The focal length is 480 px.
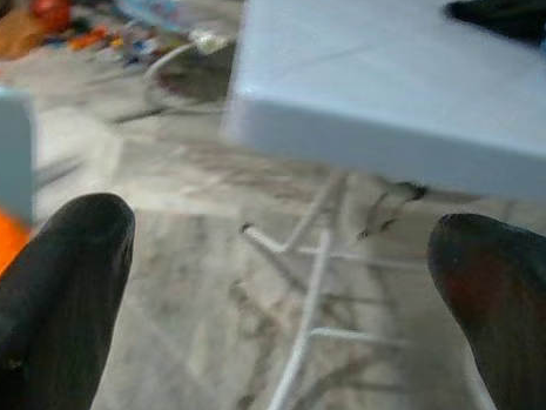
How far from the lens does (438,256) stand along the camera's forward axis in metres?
0.104

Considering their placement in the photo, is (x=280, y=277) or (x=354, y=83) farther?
(x=280, y=277)

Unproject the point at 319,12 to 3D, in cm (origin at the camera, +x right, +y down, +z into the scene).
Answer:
(4.9, -20.3, 50.0)

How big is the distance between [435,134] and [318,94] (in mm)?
85

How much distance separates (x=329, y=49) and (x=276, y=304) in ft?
2.556

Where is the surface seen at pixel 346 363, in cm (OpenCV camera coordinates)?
(15.4, 33.3, 101.4)

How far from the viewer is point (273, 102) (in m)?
0.315

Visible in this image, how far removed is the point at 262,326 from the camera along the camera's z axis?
3.425 ft

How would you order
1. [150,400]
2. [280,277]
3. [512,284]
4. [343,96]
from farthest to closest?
[280,277] > [150,400] > [343,96] > [512,284]

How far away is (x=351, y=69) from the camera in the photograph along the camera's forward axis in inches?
15.03

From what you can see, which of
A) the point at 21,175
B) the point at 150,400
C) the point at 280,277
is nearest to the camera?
the point at 21,175

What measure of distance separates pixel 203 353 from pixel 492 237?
944 millimetres

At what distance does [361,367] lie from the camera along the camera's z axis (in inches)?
39.99

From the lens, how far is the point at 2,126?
1.516 ft

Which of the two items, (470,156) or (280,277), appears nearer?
(470,156)

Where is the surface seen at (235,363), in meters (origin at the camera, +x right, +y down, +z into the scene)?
(-0.076, 0.317, 0.960)

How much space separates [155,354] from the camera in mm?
941

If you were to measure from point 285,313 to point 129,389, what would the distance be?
14.61 inches

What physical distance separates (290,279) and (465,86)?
819 millimetres

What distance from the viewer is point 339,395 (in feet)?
3.131

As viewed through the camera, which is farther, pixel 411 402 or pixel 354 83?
pixel 411 402

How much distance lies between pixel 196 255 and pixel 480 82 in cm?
86.0

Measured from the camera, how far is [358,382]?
0.985m
